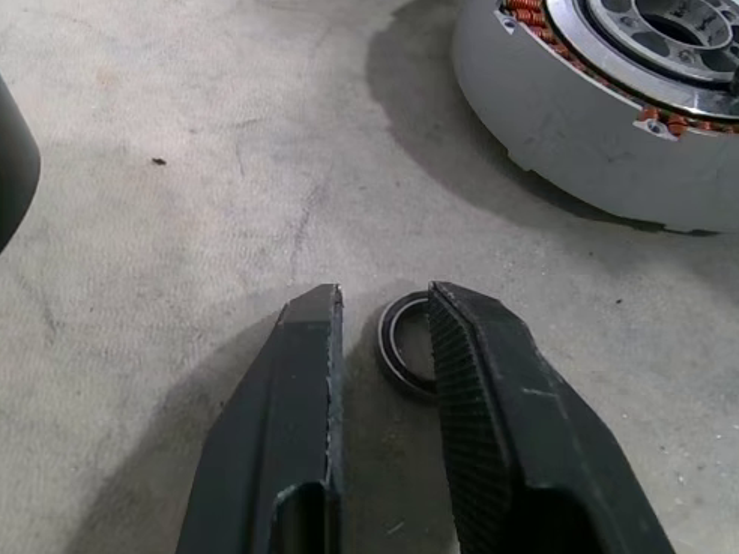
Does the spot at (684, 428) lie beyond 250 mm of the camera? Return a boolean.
False
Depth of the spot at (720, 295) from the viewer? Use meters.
Roughly 0.121 m.
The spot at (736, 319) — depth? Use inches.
Roughly 4.6 in.
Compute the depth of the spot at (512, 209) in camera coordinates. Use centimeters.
Roughly 12.5 cm.
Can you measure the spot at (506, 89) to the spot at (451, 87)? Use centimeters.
Roughly 2.7 cm.
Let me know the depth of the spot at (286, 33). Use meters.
Roughly 0.145 m.
